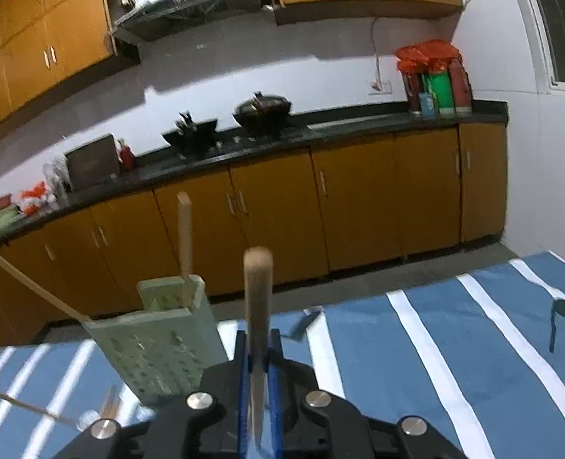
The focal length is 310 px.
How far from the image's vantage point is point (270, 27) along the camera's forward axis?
66.18 inches

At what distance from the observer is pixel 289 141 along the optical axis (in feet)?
4.594

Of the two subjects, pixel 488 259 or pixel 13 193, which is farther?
pixel 13 193

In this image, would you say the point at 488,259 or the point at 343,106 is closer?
the point at 488,259

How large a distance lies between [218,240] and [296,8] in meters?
1.365

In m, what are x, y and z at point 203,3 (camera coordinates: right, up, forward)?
(-0.385, 1.231, 1.308)

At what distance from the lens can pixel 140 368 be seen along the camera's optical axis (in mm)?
295

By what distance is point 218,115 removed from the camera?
6.087ft

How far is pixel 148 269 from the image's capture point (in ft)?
5.133

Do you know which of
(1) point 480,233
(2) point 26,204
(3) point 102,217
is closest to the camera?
(3) point 102,217

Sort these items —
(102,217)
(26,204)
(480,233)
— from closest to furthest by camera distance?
(102,217) < (480,233) < (26,204)

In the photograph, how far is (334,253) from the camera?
1609 mm

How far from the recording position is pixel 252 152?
139.1cm

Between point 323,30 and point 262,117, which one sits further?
point 323,30

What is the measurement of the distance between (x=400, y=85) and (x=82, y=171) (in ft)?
7.379

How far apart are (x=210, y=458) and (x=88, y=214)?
5.608 ft

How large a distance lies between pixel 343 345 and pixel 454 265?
4.899 feet

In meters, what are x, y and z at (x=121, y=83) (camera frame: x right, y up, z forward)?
(-1.040, 1.016, 1.719)

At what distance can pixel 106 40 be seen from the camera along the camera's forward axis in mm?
1284

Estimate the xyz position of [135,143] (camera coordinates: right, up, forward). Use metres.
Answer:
(-0.967, 0.601, 1.866)

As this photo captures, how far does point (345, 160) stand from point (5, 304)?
214.3 cm

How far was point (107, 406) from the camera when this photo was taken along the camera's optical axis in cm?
32.1

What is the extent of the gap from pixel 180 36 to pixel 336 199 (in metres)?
1.436
